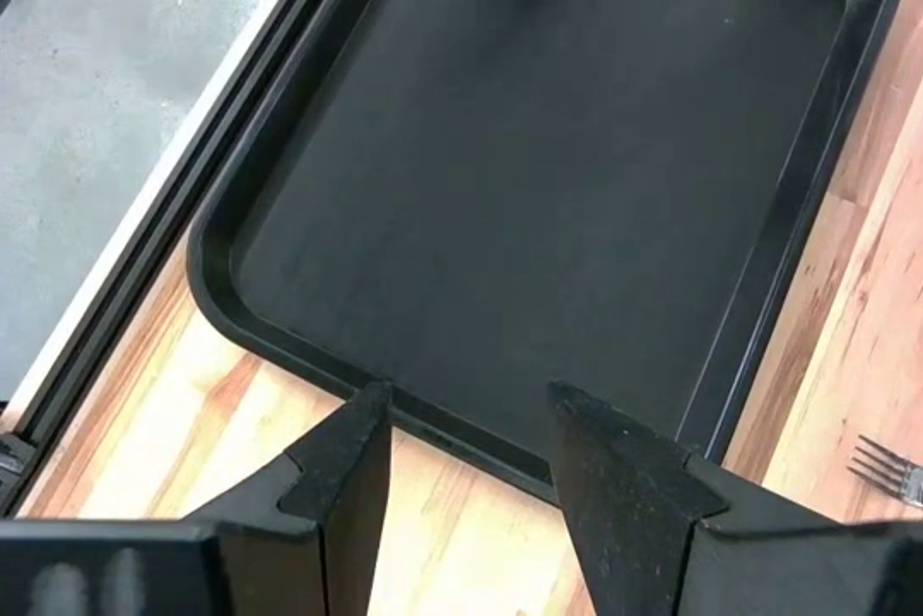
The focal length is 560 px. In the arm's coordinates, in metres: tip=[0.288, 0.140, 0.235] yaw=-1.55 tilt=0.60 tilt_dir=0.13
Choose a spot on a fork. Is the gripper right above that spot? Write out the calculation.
Fork: at (905, 479)
Where the gripper would land: (472, 437)
Gap right in the image ≈ 0.260 m
Gap up in the image ≈ -0.025 m
Image right, in the arm's axes = (cos(yaw), sin(yaw)) = (cos(-1.55), sin(-1.55)) = (0.021, -1.000)
Image up, in the arm's axes = (-sin(yaw), cos(yaw)) = (1.000, 0.021)
Move = gap right · image right + gap up · image up = 0.260 · (0.021, -1.000) + (-0.025) · (1.000, 0.021) = (-0.020, -0.261) m
Goal = tip + move = (0.288, 0.140) + (-0.020, -0.261) = (0.268, -0.121) m
Distance to move = √((-0.020)² + (-0.261)²) = 0.262 m
Lined up (within 0.02 m)? 0.262 ≥ 0.02, so no
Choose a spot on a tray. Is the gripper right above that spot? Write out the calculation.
Tray: at (510, 204)
Where the gripper would land: (472, 437)
Gap right in the image ≈ 0.028 m
Gap up in the image ≈ 0.154 m
Image right, in the arm's axes = (cos(yaw), sin(yaw)) = (cos(-1.55), sin(-1.55)) = (0.021, -1.000)
Image up, in the arm's axes = (-sin(yaw), cos(yaw)) = (1.000, 0.021)
Move = gap right · image right + gap up · image up = 0.028 · (0.021, -1.000) + 0.154 · (1.000, 0.021) = (0.155, -0.025) m
Goal = tip + move = (0.288, 0.140) + (0.155, -0.025) = (0.443, 0.115) m
Distance to move = √(0.155² + (-0.025)²) = 0.157 m
Lined up (within 0.02 m)? 0.157 ≥ 0.02, so no
